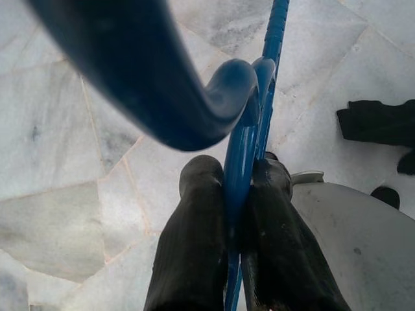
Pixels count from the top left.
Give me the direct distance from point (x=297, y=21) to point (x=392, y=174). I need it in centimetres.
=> 40.8 centimetres
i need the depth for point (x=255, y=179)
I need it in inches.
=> 3.3 inches
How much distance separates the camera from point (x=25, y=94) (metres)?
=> 0.673 metres
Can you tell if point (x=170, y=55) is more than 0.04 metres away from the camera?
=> Yep
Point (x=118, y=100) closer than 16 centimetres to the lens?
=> Yep
